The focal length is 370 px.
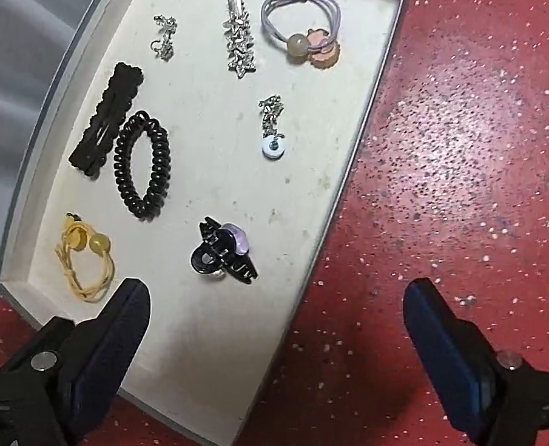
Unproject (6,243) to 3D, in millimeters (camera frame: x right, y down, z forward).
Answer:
(-195, 20, 223)

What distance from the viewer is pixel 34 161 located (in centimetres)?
22.5

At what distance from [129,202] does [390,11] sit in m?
0.200

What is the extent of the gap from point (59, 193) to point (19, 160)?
12.03 inches

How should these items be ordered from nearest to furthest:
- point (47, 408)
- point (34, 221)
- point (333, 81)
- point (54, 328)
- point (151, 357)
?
point (47, 408)
point (54, 328)
point (333, 81)
point (151, 357)
point (34, 221)

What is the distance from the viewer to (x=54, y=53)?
1.179 ft

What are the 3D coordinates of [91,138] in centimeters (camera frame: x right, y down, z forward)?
(-12.6, -5.6, 23.0)

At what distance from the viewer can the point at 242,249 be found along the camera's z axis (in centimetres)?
19.3

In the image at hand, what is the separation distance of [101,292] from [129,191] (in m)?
0.073

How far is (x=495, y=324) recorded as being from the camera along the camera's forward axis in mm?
175

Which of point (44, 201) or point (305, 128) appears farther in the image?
point (44, 201)

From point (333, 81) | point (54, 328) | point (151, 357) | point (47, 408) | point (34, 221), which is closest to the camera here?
point (47, 408)

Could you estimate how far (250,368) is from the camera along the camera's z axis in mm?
205

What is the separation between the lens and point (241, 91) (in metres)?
0.212

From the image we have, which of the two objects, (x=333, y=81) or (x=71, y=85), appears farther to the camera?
(x=71, y=85)

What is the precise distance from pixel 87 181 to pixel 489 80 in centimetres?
26.9

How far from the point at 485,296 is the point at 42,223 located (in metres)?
0.305

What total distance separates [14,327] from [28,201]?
12.0cm

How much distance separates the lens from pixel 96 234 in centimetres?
22.5

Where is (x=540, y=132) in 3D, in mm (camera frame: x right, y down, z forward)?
(154, -48, 171)

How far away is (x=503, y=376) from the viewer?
0.237 ft

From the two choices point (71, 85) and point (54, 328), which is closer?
point (54, 328)

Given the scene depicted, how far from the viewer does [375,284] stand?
0.193 m
